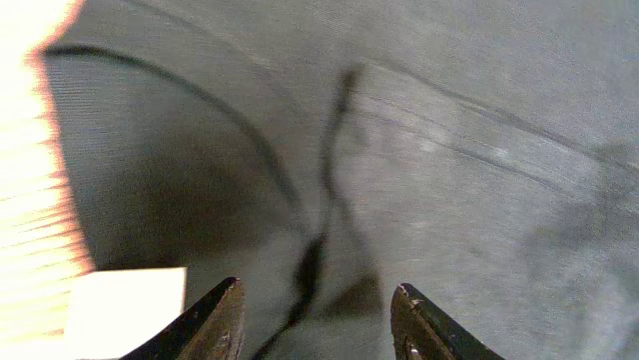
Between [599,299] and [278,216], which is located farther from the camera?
[599,299]

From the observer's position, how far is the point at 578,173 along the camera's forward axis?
147mm

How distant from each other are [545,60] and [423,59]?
5.7 cm

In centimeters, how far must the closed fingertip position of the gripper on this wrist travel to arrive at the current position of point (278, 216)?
4.0

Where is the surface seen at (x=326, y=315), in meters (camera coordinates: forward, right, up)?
(0.132, 0.003, -0.055)

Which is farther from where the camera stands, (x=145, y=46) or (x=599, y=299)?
(x=599, y=299)

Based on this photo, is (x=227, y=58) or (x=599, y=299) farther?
(x=599, y=299)

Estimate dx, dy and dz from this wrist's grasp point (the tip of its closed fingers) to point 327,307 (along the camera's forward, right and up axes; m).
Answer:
(0.037, 0.004, -0.018)

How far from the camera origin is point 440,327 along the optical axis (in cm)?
6.6

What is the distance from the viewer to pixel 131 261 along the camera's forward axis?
11.9 centimetres

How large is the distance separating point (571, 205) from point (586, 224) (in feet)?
0.041

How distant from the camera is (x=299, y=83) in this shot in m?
0.125

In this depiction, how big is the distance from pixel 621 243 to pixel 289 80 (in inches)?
6.78

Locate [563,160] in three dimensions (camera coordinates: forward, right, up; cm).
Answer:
(14.5, 11.0, 0.9)

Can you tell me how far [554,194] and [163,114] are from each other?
6.64 inches

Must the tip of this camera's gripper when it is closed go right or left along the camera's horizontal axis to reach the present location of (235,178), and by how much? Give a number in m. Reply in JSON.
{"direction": "left", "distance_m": 0.031}

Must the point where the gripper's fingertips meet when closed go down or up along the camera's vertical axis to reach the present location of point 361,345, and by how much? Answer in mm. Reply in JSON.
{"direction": "down", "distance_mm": 35}

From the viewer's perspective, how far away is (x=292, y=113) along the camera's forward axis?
125 millimetres

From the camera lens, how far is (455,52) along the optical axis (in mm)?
134

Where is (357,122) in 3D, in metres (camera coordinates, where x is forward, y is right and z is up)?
(0.129, 0.015, 0.023)

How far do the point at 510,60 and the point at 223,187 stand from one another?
131 mm

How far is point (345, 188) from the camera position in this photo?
0.130 m

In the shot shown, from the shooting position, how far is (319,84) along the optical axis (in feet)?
0.413

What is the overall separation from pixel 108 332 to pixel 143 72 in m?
0.095

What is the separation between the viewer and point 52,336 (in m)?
0.116
